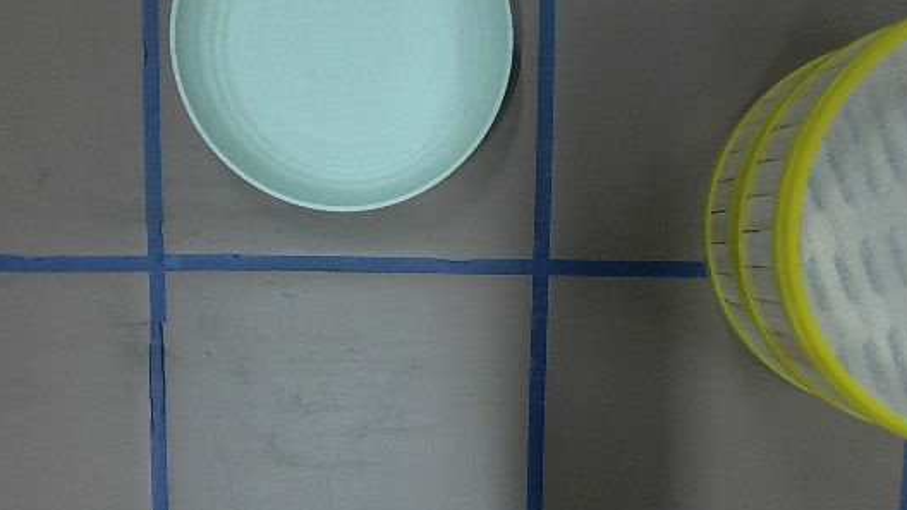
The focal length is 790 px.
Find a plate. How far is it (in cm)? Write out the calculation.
Pixel: (344, 18)
Opposite edges: (170, 43), (512, 43)
Size in the image = 512 − 170 = 342 px
True size ≈ 20.1 cm
Depth = focal length × true size / size in the image = 790 × 20.1 / 342 = 46.4 cm
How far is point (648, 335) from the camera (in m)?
0.505
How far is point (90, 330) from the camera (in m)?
0.505
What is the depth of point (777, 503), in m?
0.514
